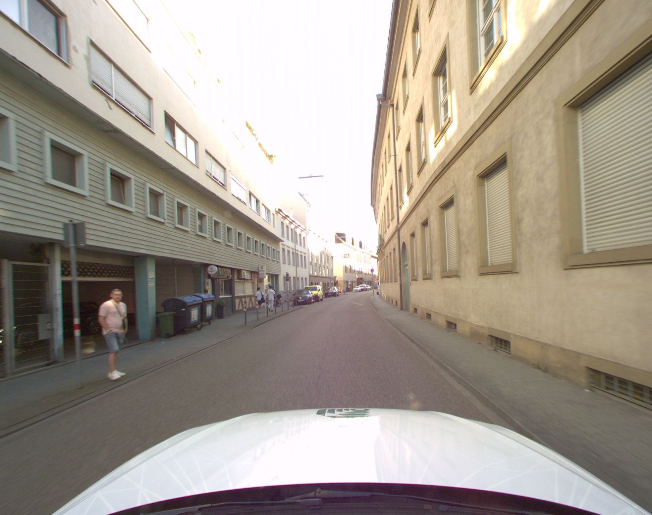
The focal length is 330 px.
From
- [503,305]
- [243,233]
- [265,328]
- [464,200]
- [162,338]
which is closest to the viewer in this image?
[503,305]

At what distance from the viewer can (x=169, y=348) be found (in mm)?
9305

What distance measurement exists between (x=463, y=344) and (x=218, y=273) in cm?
1438

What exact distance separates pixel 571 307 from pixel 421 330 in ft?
18.6

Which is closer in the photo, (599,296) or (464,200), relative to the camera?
(599,296)

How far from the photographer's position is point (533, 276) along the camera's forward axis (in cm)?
528

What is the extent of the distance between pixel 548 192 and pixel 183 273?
636 inches

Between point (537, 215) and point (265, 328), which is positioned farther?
point (265, 328)

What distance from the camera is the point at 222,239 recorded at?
18.7 m

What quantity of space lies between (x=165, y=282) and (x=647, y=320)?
1799 centimetres

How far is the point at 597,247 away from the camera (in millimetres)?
4166

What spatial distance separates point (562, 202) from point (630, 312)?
1763 mm

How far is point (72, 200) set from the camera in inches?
346

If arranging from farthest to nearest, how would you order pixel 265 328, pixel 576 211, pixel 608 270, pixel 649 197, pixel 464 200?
pixel 265 328 > pixel 464 200 > pixel 576 211 > pixel 608 270 > pixel 649 197

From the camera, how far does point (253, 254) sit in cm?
2456

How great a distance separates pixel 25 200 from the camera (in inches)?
296

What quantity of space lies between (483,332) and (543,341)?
217 centimetres

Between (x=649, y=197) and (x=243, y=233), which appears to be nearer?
(x=649, y=197)

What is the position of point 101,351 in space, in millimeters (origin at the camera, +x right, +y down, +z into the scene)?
(-6542, 2740, 9579)

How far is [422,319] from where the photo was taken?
41.2 ft

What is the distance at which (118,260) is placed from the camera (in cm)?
1125

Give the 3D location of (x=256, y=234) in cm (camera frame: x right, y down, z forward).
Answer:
(-538, -169, 2600)

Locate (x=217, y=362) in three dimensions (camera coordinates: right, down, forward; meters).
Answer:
(-2.36, 2.27, 7.04)
